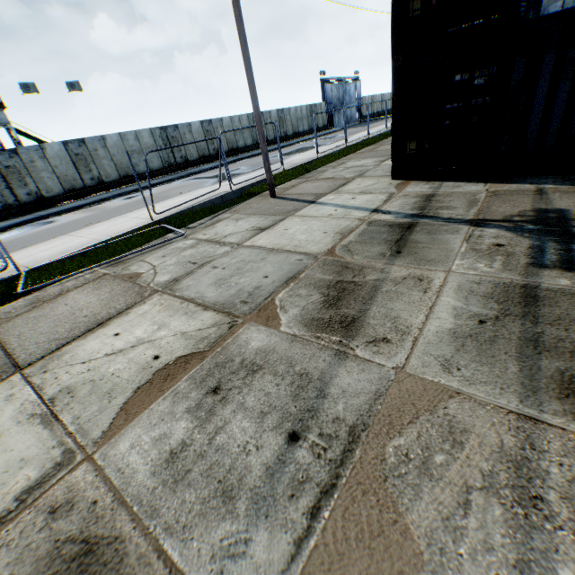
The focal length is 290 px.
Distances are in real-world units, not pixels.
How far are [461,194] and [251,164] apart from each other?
17508 millimetres

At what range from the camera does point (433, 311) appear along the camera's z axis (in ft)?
10.6

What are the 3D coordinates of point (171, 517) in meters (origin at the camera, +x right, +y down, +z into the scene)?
(-0.77, 1.52, 1.90)

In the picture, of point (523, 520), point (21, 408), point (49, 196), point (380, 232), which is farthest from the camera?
point (49, 196)

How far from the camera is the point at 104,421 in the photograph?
268 cm

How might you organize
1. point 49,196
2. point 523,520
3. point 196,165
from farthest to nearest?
point 196,165, point 49,196, point 523,520

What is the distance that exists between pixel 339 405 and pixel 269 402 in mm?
615

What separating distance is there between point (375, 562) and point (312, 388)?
122 centimetres

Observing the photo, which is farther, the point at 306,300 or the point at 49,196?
the point at 49,196

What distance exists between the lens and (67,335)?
13.6 feet

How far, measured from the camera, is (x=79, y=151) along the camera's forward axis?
61.2 ft

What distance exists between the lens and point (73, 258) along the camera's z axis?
26.3 feet

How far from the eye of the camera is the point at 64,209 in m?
16.1

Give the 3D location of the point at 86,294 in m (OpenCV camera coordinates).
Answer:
(-3.72, 0.12, 5.32)

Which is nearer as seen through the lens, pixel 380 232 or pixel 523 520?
pixel 523 520

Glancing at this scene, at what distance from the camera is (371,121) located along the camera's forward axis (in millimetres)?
44094

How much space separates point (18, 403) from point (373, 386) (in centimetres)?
371

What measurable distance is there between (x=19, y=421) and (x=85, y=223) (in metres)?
12.2

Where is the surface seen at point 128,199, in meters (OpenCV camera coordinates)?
(-9.15, -5.03, 16.50)

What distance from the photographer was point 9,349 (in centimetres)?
409

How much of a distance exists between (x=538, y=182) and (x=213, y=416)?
8017 millimetres

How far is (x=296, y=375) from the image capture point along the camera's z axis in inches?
109

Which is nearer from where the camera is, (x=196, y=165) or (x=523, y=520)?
(x=523, y=520)
